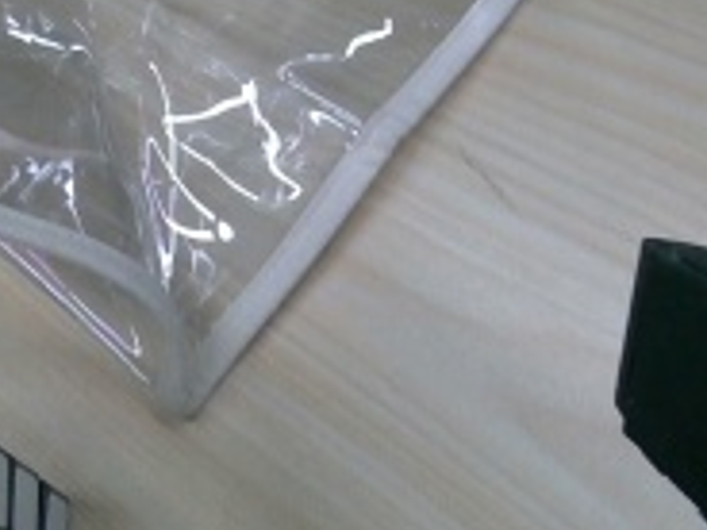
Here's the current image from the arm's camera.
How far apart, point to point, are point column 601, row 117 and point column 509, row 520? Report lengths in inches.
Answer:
4.7
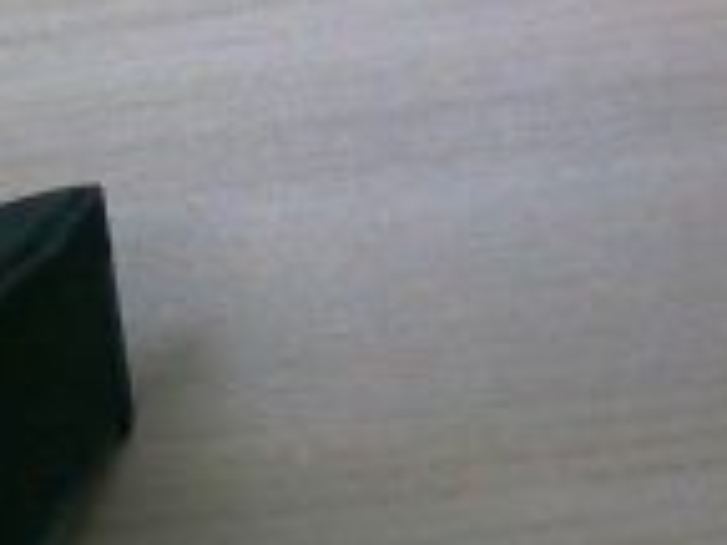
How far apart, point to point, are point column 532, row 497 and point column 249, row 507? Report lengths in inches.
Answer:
1.0
